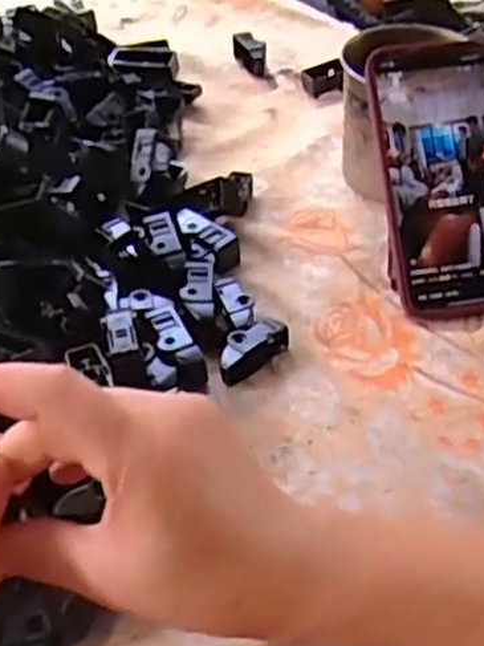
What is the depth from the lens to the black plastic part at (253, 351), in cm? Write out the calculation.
Edge pixels: (219, 369), (287, 327)
Actual size across the view ≈ 4.4 cm
Size in the image = sqrt((287 - 219)^2 + (369 - 327)^2) = 80 px
Focal length ≈ 760 px
Distance from the camera = focal length * actual size / size in the image = 760 * 4.4 / 80 = 41.8 cm
